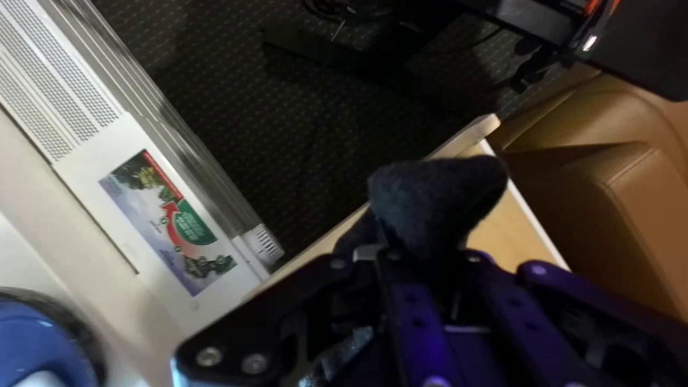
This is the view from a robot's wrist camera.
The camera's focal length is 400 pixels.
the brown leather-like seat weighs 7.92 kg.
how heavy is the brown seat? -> 7.92 kg
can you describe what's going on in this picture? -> a dark gripper at the bottom is holding a piece of dark, fuzzy fabric that looks like a sock, above a light wooden surface. there's dark patterned carpet beyond it, brown leather-like seating on the right, and a white vented ledge with a colorful printed card on the left. something blue and round sits in the lower left corner.
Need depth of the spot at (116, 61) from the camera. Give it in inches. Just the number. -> 27.9
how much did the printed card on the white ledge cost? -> can't tell from the photo
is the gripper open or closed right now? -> it looks closed around the dark fabric.
